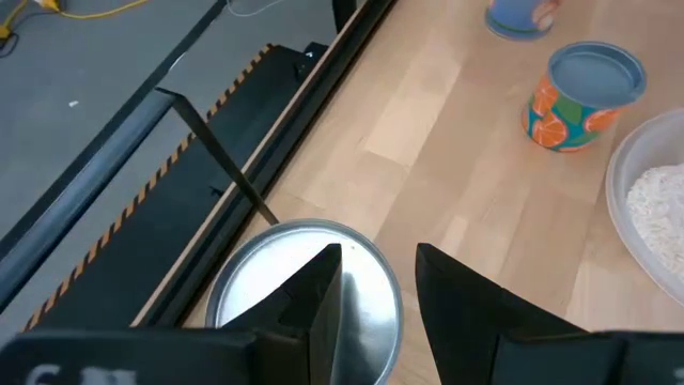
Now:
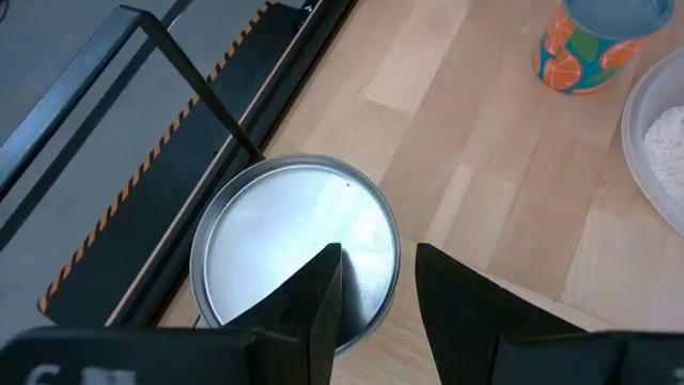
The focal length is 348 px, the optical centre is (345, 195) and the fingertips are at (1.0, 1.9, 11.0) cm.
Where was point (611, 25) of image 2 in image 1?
[592, 94]
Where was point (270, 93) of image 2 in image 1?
[275, 141]
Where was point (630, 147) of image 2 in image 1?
[614, 204]
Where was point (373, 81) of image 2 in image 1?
[373, 133]
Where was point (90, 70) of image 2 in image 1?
[120, 153]
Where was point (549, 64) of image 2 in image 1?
[537, 124]
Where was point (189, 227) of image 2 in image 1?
[190, 272]
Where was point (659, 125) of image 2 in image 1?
[641, 184]
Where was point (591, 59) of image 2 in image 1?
[575, 122]
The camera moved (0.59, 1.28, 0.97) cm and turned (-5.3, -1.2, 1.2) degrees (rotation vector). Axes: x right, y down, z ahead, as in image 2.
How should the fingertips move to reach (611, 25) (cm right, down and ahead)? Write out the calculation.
Match in image 1: (592, 94)
Lens distortion: small
Without the rotation = (592, 94) rotated by (5.3, 1.2, -1.2) degrees = (609, 51)
Disparity in y = 51 - 25 = 26 px
Pixels from centre = 51 - 195 = -144 px
Depth = (focal length × move down - pixels from centre × move ahead) / disparity = (348 × 1.28 - (-144) × 0.97) / 26 = (445.44 - (-139.68)) / 26 = 585.12 / 26 = 22.5 cm
Right of the camera ≈ 17.5 cm
Down from the camera ≈ -11.2 cm
Offset = (right, down, depth) - fingertips = (17.5, -11.2, 22.5) - (1.0, 1.9, 11.0) = (16.5, -13.1, 11.5) cm
Between the fingers? no
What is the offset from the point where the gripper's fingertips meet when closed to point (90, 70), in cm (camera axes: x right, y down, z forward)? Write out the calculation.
Match in image 1: (120, 153)
Lens distortion: small
Without the rotation = (120, 153) rotated by (5.3, 1.2, -1.2) degrees = (126, 125)
Disparity in y = 125 - 70 = 55 px
Pixels from centre = 125 - 195 = -70 px
Depth = (focal length × move down - pixels from centre × move ahead) / disparity = (348 × 1.28 - (-70) × 0.97) / 55 = (445.44 - (-67.9)) / 55 = 513.34 / 55 = 9.3 cm
Right of the camera = (x - centre x) × depth / focal length = (90 - 345) × 9.3 / 348 = -6.8 cm
Down from the camera = (y - centre y) × depth / focal length = (70 - 195) × 9.3 / 348 = -3.3 cm
Offset = (right, down, depth) - fingertips = (-6.8, -3.3, 9.3) - (1.0, 1.9, 11.0) = (-7.8, -5.2, -1.7) cm
Between the fingers? no
